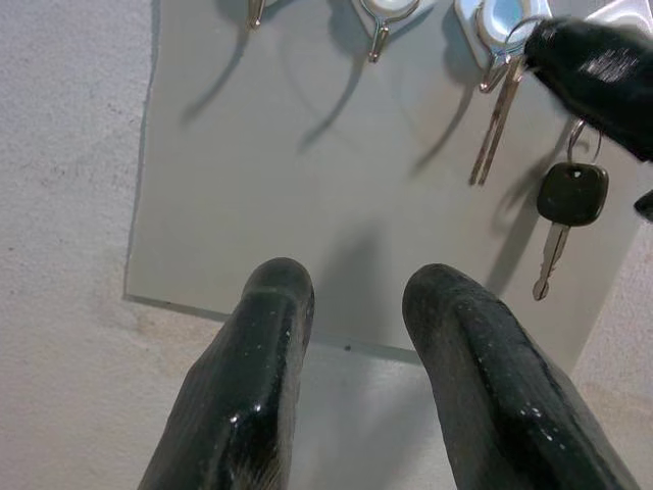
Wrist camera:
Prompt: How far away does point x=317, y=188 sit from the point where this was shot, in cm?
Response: 23.6 cm

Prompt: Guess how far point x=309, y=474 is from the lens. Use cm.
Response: 30.6 cm

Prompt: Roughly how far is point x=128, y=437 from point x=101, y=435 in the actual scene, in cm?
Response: 1.8 cm

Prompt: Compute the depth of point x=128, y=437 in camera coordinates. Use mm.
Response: 288 mm

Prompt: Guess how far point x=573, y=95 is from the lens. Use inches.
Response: 6.0 in

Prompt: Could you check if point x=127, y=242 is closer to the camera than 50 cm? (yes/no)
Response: Yes

